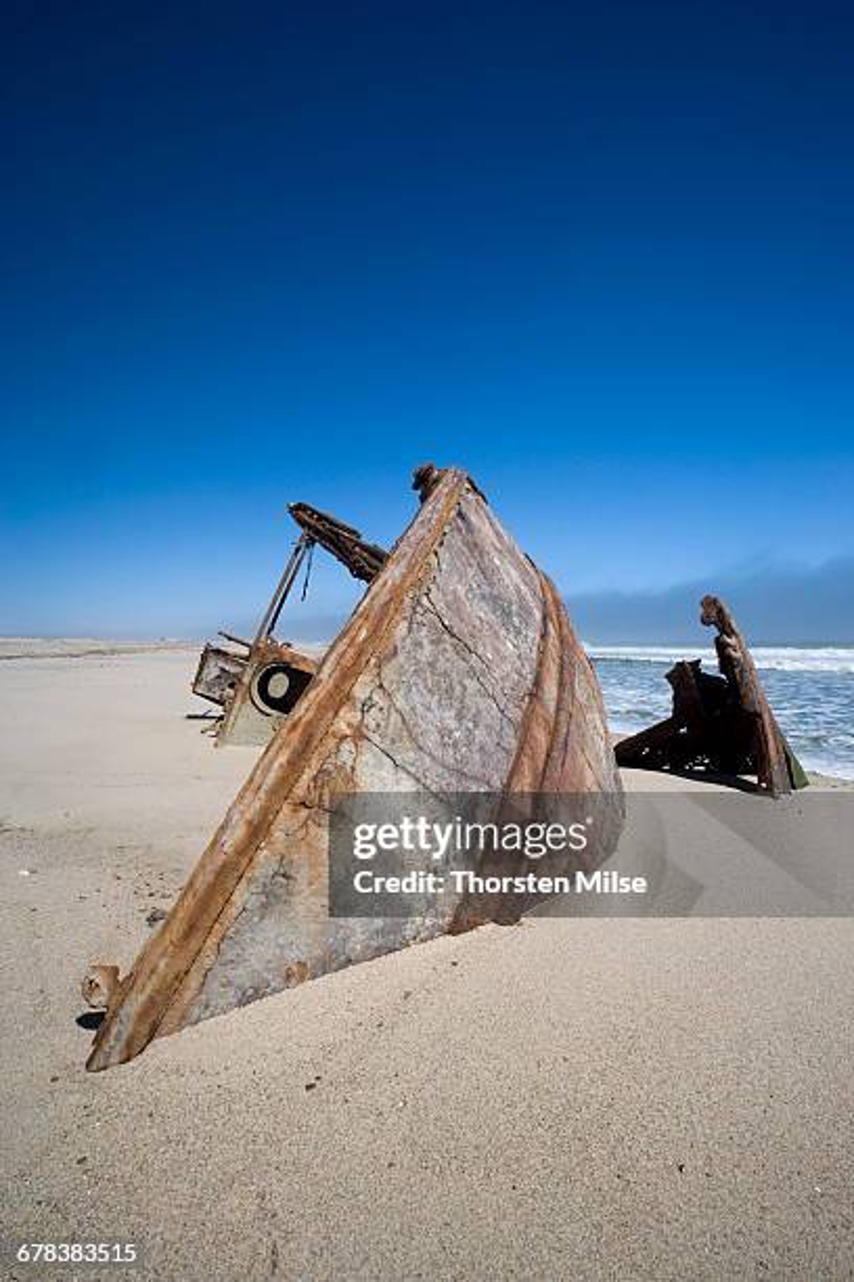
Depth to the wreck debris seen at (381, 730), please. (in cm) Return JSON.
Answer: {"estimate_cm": 329.7}
